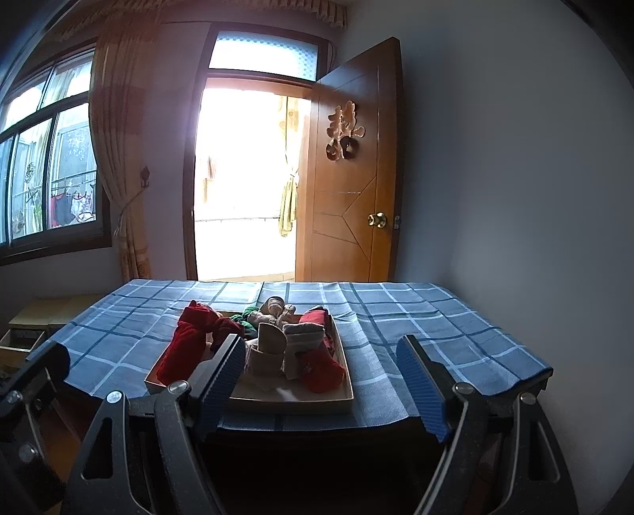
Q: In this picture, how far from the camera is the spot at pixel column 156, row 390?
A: about 26.3 cm
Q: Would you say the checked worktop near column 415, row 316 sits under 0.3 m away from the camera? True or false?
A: false
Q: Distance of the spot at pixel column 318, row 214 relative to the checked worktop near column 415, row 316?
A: about 99.9 cm
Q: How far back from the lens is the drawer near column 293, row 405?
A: about 27.5 cm
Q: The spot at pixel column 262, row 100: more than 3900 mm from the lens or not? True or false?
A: false
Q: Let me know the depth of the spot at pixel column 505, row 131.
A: about 49.4 cm
